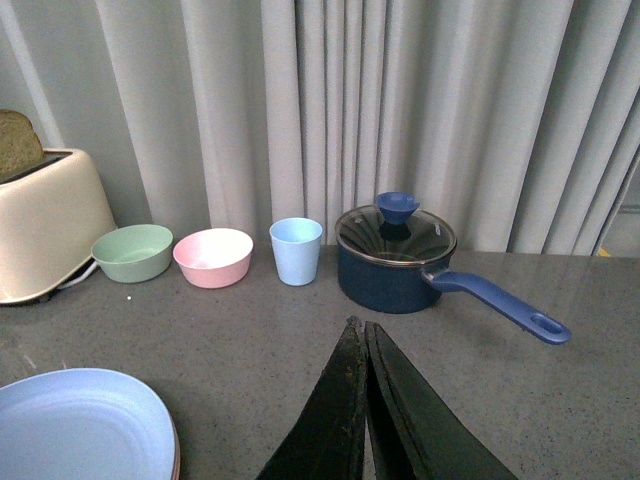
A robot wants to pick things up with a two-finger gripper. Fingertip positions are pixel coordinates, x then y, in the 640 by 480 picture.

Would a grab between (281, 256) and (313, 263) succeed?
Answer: No

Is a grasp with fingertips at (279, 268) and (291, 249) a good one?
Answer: Yes

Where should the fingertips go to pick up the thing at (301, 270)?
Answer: [[266, 258], [326, 257]]

